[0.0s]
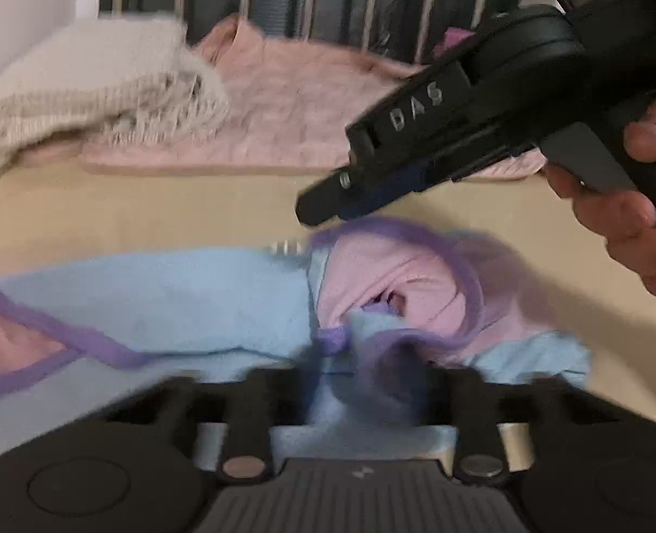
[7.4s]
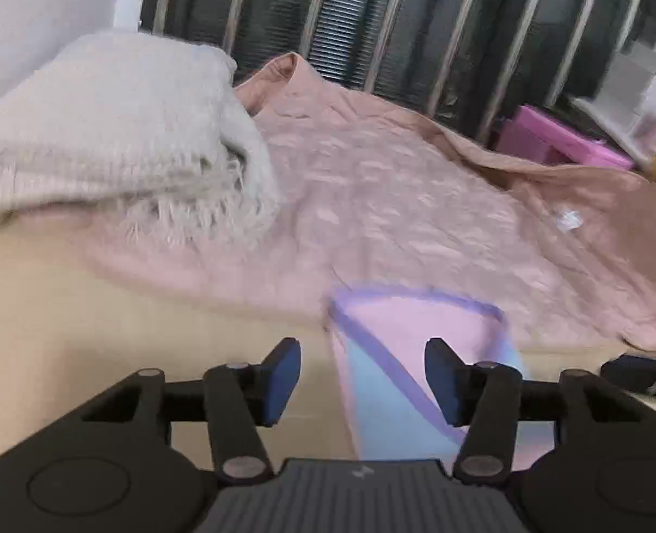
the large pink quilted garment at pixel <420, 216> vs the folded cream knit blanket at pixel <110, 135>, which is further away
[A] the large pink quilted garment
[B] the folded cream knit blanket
A
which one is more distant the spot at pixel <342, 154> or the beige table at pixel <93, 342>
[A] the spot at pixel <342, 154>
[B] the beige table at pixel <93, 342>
A
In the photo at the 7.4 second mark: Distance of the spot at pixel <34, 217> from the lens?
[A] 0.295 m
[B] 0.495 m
A
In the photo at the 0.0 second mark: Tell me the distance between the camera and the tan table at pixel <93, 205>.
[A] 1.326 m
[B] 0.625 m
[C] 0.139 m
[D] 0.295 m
D
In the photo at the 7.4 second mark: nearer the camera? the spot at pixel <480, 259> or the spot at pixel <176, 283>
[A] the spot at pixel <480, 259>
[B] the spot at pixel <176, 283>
B
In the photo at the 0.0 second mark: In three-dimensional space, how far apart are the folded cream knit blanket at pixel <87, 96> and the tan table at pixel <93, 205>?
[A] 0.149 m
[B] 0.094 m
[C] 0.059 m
A
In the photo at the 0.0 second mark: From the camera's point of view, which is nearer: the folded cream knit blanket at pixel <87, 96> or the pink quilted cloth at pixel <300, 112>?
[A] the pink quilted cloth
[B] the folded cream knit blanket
B
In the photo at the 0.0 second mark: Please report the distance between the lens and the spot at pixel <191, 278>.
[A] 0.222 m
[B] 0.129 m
A
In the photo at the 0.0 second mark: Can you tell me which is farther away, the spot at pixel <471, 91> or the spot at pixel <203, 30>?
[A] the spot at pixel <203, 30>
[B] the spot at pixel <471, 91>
A
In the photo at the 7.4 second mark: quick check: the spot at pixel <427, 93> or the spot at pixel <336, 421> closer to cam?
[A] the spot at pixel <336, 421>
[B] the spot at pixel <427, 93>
A
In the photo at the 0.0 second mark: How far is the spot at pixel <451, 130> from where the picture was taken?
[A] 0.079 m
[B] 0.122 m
B
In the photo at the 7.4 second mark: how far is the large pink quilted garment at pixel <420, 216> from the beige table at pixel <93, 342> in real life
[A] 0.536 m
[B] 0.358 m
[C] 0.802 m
B
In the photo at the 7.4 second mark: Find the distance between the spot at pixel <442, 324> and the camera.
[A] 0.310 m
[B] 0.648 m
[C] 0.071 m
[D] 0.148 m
A
